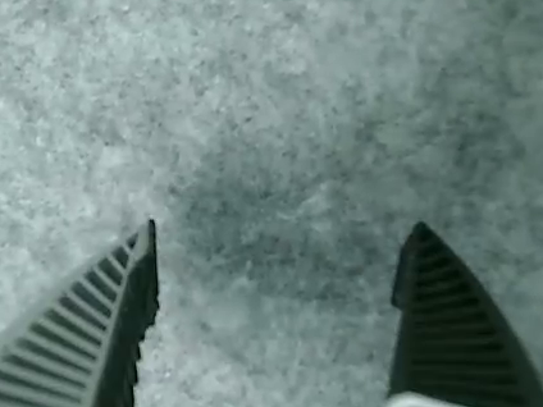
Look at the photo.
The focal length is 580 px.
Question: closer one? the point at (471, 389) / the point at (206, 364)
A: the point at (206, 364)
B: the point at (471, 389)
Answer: B

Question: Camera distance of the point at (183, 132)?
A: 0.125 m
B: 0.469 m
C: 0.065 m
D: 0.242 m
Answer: A

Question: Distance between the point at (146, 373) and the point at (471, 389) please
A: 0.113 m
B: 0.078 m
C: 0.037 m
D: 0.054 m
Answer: B

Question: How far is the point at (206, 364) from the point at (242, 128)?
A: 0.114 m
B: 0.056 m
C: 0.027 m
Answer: B

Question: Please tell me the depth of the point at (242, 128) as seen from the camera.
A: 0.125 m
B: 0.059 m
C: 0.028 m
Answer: A

